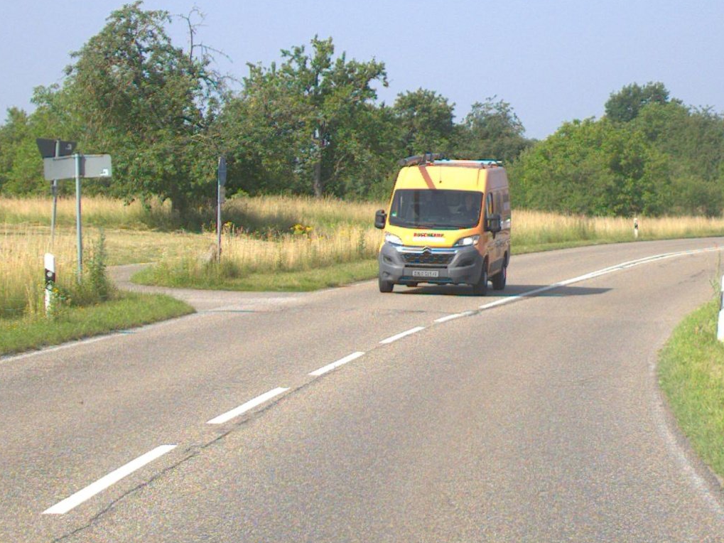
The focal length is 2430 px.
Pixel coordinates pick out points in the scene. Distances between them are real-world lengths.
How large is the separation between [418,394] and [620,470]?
6736 mm

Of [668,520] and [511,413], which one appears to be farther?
[511,413]

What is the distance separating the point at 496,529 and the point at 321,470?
118 inches

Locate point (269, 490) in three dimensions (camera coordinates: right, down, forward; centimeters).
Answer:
(-53, 125, 1407)

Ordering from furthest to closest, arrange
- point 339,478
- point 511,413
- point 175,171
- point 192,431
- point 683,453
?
point 175,171 > point 511,413 > point 192,431 > point 683,453 > point 339,478

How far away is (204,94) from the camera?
7858cm

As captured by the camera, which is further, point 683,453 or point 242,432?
point 242,432

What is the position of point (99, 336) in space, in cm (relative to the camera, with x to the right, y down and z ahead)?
(-318, 78, 2953)

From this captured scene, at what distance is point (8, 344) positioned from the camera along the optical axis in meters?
26.2

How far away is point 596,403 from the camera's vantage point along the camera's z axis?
69.6 ft

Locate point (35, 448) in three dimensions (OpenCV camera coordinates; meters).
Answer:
(-2.19, 1.18, 16.43)

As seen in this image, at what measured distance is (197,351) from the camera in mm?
27435

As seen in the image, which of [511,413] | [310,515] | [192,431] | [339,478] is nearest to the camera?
[310,515]

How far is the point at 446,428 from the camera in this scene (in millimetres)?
18402

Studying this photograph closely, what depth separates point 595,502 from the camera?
13.5 meters

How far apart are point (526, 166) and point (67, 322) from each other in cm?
2185

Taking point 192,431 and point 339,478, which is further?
point 192,431

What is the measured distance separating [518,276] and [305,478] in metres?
35.5

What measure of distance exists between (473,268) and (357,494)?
32.7 metres

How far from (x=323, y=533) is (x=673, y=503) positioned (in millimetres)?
2383

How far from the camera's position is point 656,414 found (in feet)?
66.0

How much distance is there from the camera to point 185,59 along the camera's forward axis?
7862 centimetres

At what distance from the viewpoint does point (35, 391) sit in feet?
70.6
